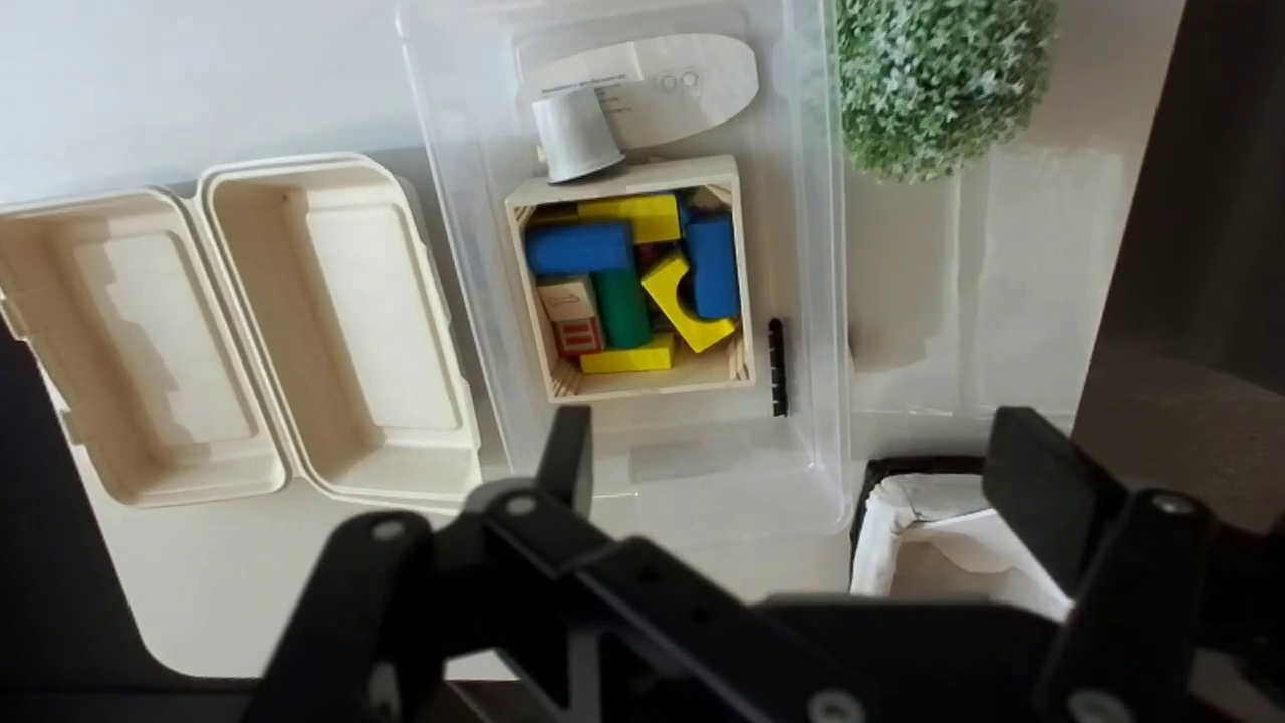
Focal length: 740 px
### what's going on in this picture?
a robot gripper is over a white surface with a clear plastic bin holding a small wooden box of colorful blocks, next to an open beige takeout container and a leafy green plant.

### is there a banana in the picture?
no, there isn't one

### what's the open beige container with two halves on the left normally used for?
it's normally used for holding takeaway food.

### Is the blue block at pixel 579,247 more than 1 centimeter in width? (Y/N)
Y

